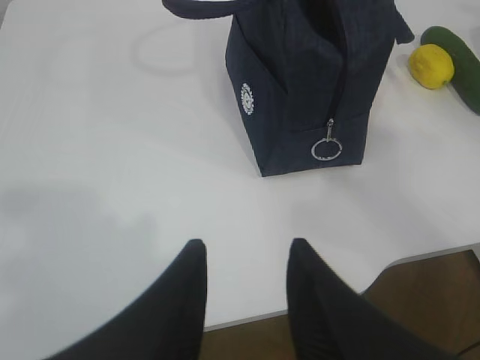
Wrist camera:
**Question:** Q: in the gripper's frame, how should the end effector translate to align with the bag at pixel (307, 60)? Use a full sentence.
**Answer:** Getting the TCP in line with the bag at pixel (307, 60) takes 5 cm right and 5 cm up.

**Question:** How much more forward travel do the fingers need to be level with the bag at pixel (307, 60)? Use a full sentence.
**Answer:** Looking down the gripper's axis, the fingertips are behind the bag at pixel (307, 60) by 22 cm.

